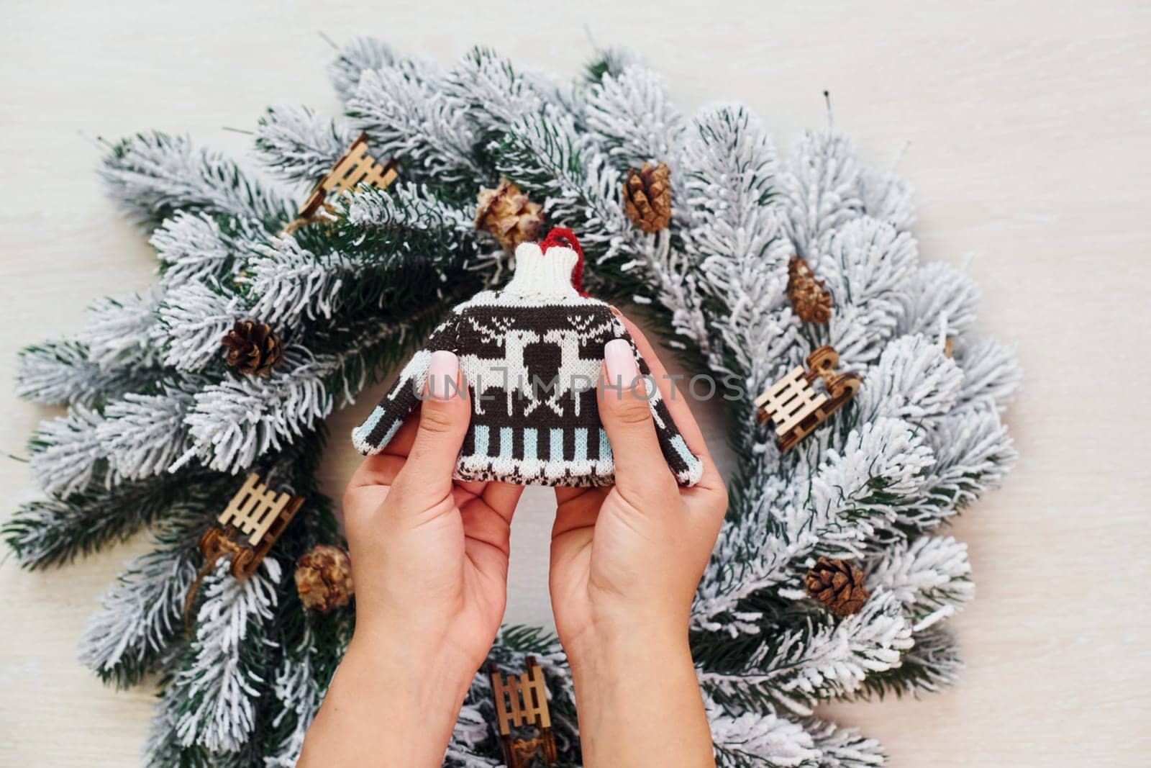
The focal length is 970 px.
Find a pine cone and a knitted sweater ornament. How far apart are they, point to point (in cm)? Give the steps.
Pine cone: at (509, 215), depth ≈ 42.7 cm
Knitted sweater ornament: at (532, 380), depth ≈ 37.4 cm
Gap in the image plane ≈ 7.4 cm
Depth gap = 42.7 − 37.4 = 5.3 cm
Distance = √(gap in the image plane² + depth gap²) = √(7.4² + 5.3²) = 9.1 cm
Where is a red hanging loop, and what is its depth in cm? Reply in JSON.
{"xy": [571, 243], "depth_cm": 40.4}
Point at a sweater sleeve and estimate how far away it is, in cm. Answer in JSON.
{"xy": [667, 425], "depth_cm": 38.6}
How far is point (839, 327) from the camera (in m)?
0.440
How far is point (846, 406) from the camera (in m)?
0.441
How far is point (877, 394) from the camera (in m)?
0.429
